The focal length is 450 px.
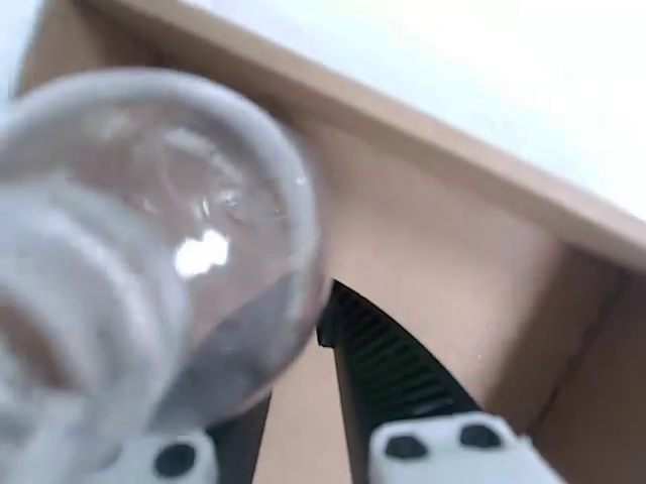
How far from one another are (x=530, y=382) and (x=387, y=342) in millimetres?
82

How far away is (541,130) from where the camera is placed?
0.149 meters

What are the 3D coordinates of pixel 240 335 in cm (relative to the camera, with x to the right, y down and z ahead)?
(-2.3, 2.3, 11.5)

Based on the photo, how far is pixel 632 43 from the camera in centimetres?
14.6

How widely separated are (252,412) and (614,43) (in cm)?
15.4

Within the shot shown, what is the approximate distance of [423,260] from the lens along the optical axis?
15.7cm

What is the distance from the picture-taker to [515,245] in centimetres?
15.6

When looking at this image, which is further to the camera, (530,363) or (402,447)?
(530,363)

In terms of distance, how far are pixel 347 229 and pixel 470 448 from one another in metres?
0.089

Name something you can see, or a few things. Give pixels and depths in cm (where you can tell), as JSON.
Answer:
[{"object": "bottle", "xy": [152, 232]}, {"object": "brown box wall", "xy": [455, 253], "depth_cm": 15.7}]

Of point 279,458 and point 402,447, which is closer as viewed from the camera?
point 402,447

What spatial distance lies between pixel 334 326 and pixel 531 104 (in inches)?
3.80

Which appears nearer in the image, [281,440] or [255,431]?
[255,431]

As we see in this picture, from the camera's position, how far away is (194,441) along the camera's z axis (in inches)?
3.00

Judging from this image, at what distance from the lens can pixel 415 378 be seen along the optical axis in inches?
3.74

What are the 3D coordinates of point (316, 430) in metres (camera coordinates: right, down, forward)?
(-0.006, 0.069, 0.167)

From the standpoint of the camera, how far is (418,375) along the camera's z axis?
96 mm

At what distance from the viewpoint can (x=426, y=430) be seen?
0.267ft
